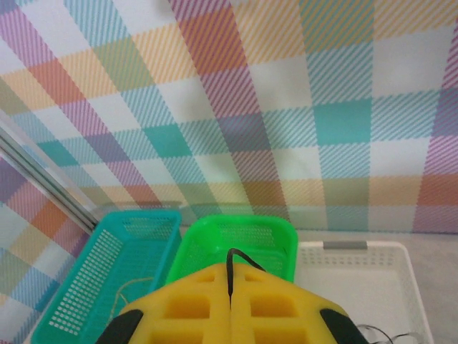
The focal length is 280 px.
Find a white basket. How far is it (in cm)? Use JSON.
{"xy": [365, 276], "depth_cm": 56.8}
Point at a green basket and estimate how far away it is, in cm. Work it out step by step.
Pixel: (268, 238)
Edges: (178, 249), (297, 247)
Span in the image = √((297 - 178)² + (249 - 247)²) = 119 px
Physical span ≈ 26.4 cm
Depth = focal length × physical span / span in the image = 280 × 26.4 / 119 = 62.1 cm
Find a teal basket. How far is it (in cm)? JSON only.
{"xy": [124, 261], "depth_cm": 79.0}
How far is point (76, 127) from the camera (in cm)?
64.7
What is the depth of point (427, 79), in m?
0.39
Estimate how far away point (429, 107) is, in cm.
41.7
